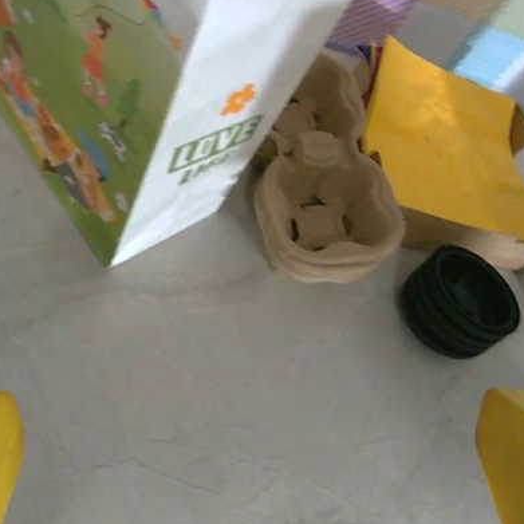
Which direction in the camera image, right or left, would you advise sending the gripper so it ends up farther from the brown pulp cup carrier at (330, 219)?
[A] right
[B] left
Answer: B
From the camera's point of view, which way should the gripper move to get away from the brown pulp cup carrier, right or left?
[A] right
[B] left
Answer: B
